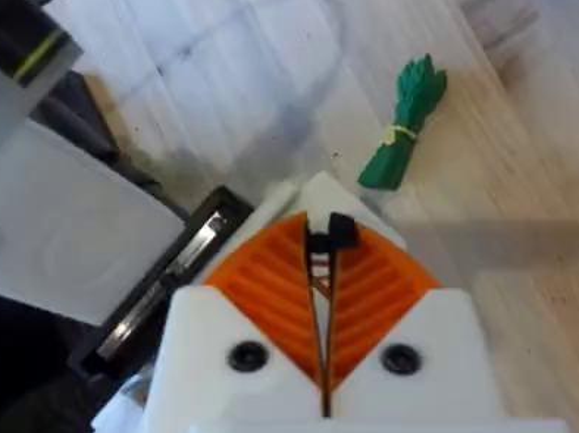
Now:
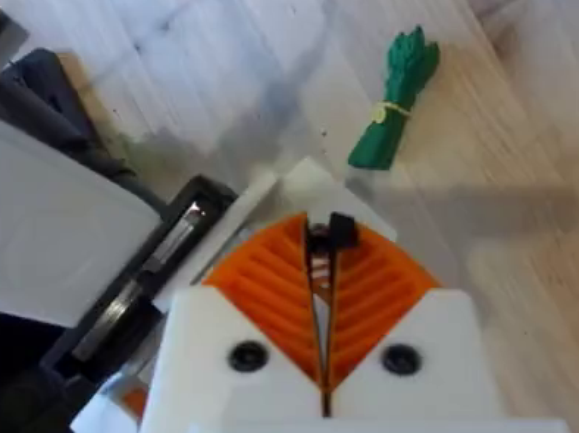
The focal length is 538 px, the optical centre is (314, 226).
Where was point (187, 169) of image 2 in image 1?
[205, 185]
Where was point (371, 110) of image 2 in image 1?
[381, 134]
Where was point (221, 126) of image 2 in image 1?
[237, 146]
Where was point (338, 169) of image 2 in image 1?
[350, 186]
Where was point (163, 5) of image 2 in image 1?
[186, 31]
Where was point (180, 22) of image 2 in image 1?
[201, 47]
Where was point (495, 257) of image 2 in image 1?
[500, 276]
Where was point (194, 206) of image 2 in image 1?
[217, 214]
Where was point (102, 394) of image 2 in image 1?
[123, 393]
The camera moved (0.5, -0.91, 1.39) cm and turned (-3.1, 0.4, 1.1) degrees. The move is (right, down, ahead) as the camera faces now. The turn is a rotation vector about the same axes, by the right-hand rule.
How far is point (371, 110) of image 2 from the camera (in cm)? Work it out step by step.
Same point in image 1: (381, 134)
Lens distortion: small
With the camera's turn undone = (381, 134) rotated by (3.1, -0.4, -1.1) degrees = (376, 103)
Parallax in y = 103 - 110 = -7 px, too small to triangulate
Estimated depth ≈ 39.0 cm
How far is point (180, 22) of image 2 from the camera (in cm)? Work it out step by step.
Same point in image 1: (201, 47)
Lens distortion: small
With the camera's turn undone = (201, 47) rotated by (3.1, -0.4, -1.1) degrees = (191, 16)
Parallax in x = 191 - 180 = 11 px
Pixels from centre = 191 - 314 = -123 px
Depth = (focal length × move right - pixels from centre × move ahead) / parallax = (538 × 0.5 - (-123) × 1.39) / 11 = (269 - (-170.97)) / 11 = 439.97 / 11 = 40.0 cm
